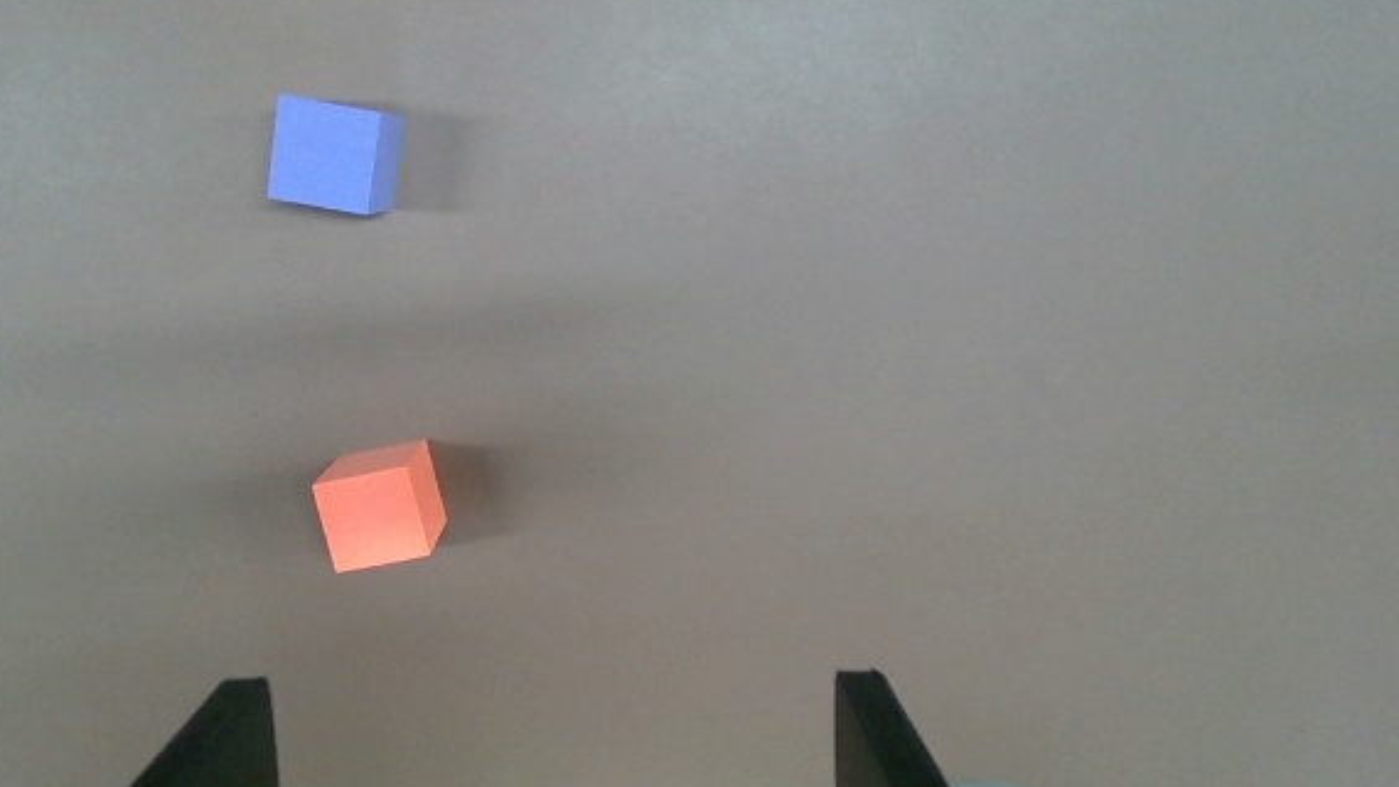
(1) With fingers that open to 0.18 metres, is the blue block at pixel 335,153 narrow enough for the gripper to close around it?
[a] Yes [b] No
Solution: a
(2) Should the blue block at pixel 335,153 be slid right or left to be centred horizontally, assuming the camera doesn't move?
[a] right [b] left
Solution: a
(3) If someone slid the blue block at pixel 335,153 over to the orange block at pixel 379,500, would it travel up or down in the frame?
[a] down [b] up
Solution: a
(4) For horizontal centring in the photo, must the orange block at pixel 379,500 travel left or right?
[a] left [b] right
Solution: b
